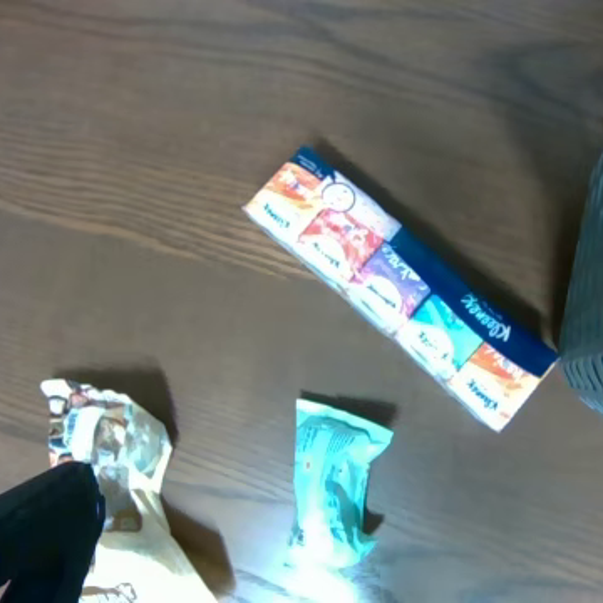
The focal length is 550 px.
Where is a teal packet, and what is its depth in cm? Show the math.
Location: (335, 486)
Opposite edges: (318, 563), (345, 413)
Span in pixels = √((345 − 318)² + (563 − 413)²) = 152 px
True span ≈ 11.4 cm
Depth = focal length × true span / span in pixels = 550 × 11.4 / 152 = 41.2 cm
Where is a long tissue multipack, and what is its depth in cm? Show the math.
Location: (396, 285)
Opposite edges: (277, 172), (530, 396)
Span in pixels = √((530 − 277)² + (396 − 172)²) = 338 px
True span ≈ 26.6 cm
Depth = focal length × true span / span in pixels = 550 × 26.6 / 338 = 43.3 cm
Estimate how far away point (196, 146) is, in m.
0.520
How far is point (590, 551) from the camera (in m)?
0.434
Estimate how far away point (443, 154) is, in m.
0.503
